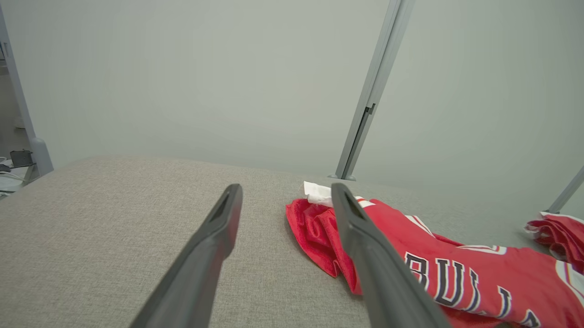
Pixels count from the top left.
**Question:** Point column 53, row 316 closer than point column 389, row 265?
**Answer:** No.

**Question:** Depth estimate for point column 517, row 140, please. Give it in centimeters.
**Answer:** 80.1

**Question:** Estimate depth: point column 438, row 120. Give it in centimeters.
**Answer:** 75.0

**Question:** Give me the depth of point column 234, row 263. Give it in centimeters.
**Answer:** 23.9

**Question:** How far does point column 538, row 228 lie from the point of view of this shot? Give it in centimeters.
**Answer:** 37.8

